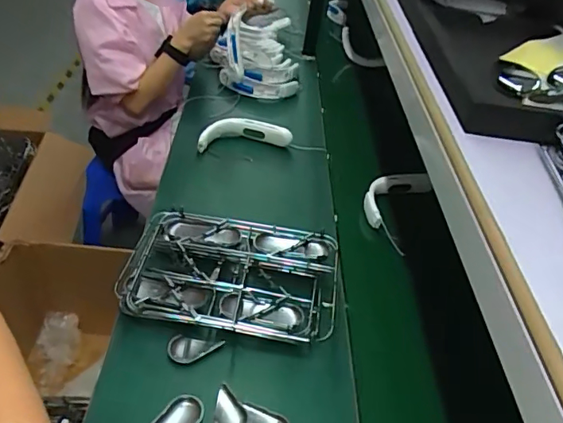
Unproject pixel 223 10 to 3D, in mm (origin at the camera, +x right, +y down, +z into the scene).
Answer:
(-150, -517, 1293)

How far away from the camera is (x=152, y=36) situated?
128.3 centimetres

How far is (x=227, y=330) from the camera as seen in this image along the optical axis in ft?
2.67

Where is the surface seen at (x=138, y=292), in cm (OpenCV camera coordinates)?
(-23.3, 13.3, 82.1)

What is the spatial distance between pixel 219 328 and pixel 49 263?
0.89 metres

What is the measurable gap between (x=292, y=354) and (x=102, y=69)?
0.82 meters

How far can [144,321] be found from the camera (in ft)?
2.69

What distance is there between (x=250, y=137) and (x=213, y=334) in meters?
0.60

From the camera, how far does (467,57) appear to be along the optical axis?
2.311 feet

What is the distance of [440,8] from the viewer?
763 millimetres

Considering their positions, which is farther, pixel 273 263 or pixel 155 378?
pixel 273 263

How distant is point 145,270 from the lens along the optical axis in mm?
840

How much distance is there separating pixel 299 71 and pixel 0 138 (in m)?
1.04

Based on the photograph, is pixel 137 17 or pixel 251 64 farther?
pixel 251 64

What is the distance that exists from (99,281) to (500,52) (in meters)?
1.24

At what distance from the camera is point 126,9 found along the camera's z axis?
123.0 centimetres

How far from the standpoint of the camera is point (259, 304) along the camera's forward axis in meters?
0.84

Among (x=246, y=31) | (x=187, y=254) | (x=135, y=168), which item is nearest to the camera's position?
(x=187, y=254)

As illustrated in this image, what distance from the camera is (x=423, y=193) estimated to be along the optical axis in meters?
1.21

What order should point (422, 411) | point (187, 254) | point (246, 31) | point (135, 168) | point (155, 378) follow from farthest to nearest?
point (246, 31) → point (135, 168) → point (422, 411) → point (187, 254) → point (155, 378)

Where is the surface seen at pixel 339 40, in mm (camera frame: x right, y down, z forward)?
(224, -662, 1951)

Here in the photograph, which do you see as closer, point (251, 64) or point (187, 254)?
point (187, 254)

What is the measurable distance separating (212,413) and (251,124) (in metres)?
0.75
